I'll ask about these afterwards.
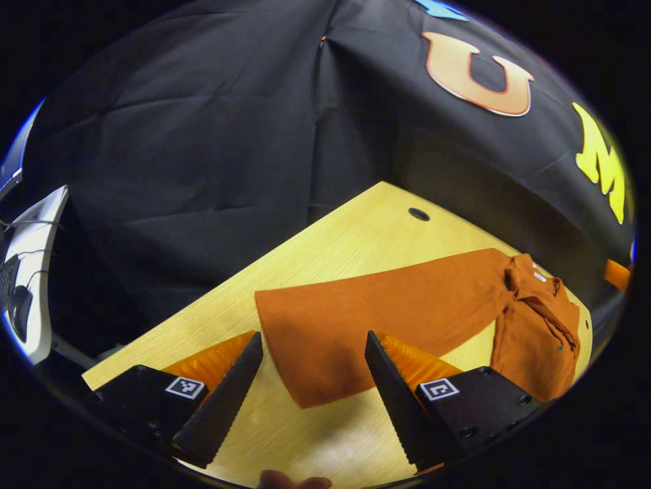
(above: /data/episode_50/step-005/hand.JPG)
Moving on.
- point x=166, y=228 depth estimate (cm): 48.4
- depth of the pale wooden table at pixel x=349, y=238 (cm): 31.8
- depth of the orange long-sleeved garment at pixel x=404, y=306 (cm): 23.2
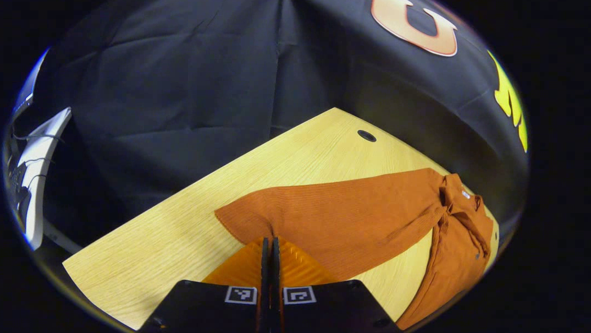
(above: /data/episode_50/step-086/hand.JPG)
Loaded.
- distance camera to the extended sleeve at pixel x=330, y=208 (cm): 21.4
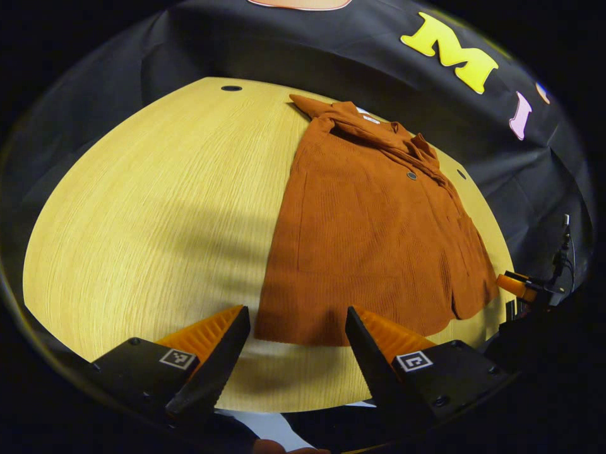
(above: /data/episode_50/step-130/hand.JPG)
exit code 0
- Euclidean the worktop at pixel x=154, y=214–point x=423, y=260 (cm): 30.9
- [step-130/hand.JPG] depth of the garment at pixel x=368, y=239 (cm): 21.0
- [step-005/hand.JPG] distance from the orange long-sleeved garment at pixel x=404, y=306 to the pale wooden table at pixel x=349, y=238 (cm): 13.8
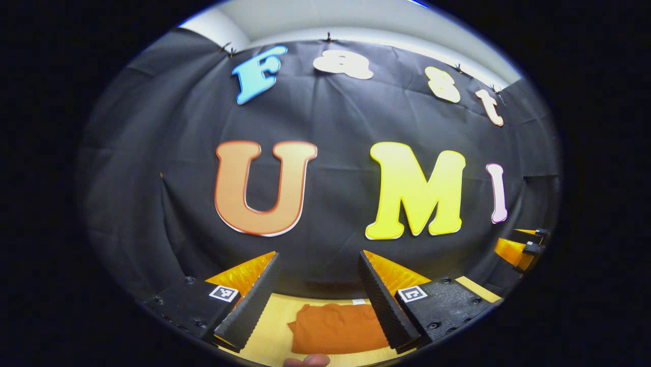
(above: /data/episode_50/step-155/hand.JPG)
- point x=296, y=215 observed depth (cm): 36.0
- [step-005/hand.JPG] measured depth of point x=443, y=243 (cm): 36.5
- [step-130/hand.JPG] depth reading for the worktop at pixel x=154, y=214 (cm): 15.7
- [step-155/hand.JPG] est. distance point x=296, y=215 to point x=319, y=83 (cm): 43.0
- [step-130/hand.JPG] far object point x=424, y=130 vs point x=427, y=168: point x=424, y=130
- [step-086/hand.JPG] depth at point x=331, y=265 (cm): 15.3
